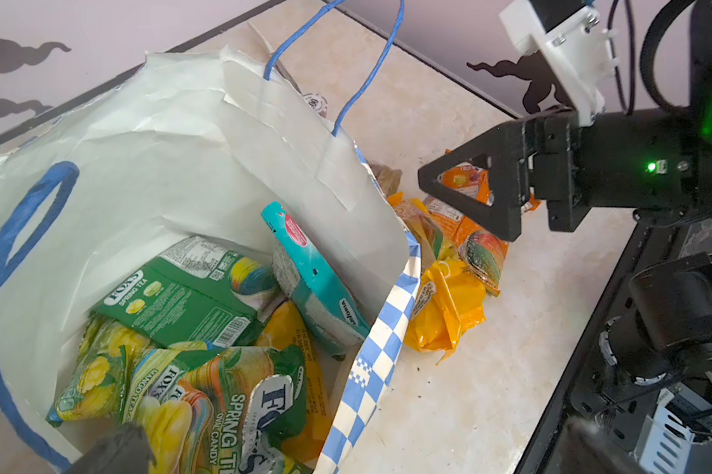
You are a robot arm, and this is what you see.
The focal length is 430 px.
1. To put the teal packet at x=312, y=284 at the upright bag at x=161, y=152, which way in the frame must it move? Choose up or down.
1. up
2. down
1
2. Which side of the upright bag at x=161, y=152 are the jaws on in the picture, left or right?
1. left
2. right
2
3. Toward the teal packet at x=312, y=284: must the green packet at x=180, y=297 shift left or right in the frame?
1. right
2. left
1
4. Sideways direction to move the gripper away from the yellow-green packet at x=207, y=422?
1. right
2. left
1
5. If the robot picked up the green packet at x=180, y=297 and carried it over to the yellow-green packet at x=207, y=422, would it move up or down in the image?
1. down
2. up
1
